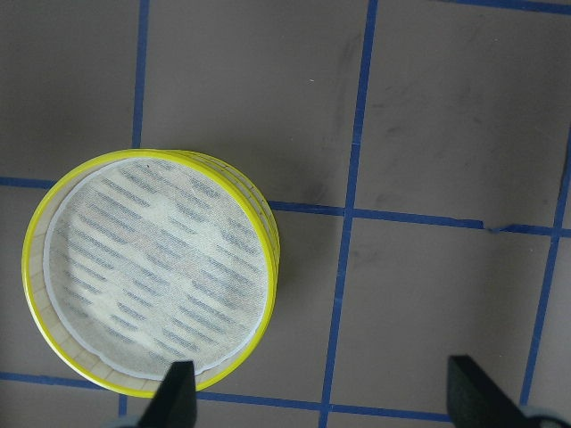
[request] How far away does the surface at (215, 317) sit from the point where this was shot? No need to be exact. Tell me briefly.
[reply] Somewhere near 40 cm.
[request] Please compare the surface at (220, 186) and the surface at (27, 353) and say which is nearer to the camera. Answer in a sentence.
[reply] I'd say the surface at (220, 186).
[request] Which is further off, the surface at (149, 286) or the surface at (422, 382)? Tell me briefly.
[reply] Farther: the surface at (422, 382)
